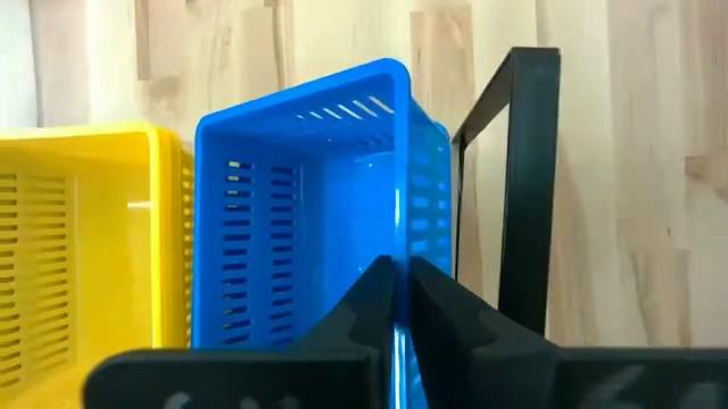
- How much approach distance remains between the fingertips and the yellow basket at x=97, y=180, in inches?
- Around 6.8 inches to go.
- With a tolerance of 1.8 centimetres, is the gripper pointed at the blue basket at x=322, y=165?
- no
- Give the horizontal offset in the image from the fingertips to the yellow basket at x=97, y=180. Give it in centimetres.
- About 21.7 centimetres left.
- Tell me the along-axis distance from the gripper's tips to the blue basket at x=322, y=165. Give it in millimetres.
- 119 millimetres.
